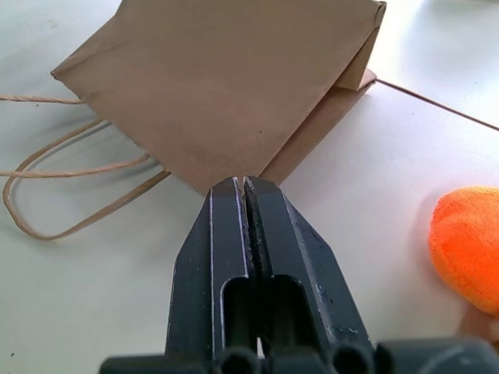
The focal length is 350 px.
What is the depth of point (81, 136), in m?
0.263
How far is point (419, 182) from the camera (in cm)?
21.2
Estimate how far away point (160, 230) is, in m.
0.206
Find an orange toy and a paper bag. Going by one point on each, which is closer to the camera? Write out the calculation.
Orange toy: at (463, 240), depth ≈ 15.5 cm
Paper bag: at (215, 63), depth ≈ 23.0 cm
Comparison: 15.5 < 23.0
Answer: orange toy
